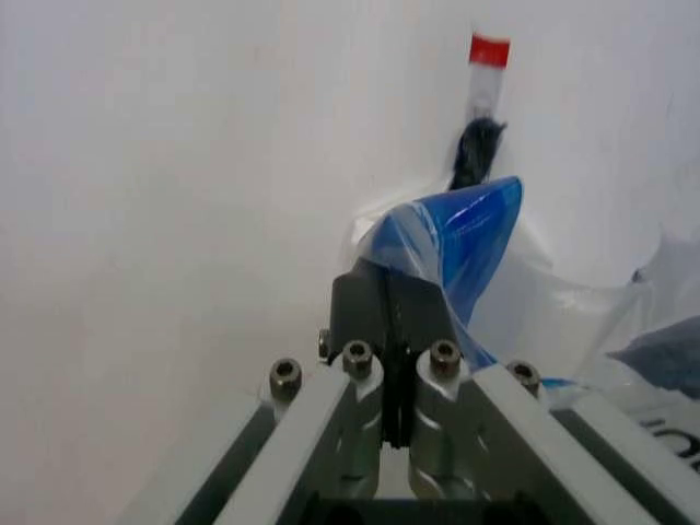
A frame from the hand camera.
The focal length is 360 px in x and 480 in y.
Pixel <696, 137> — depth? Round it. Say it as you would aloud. forty-eight centimetres
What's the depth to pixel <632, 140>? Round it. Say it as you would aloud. forty-eight centimetres
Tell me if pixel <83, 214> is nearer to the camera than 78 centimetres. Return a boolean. true
